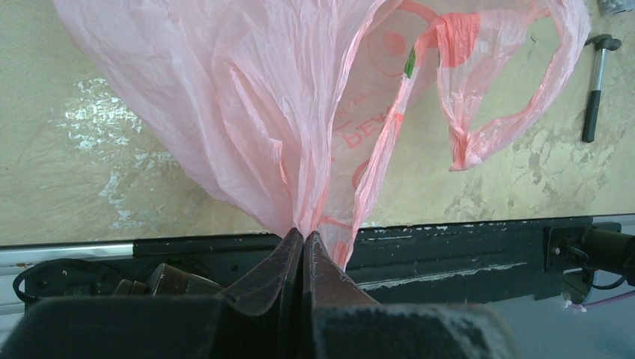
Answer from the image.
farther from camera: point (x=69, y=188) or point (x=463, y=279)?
Point (x=463, y=279) is further away.
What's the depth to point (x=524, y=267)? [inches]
It's 18.5 inches away.
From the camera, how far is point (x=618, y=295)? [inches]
Close to 22.7 inches.
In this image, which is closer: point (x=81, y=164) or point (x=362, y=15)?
Point (x=362, y=15), by the look of it.
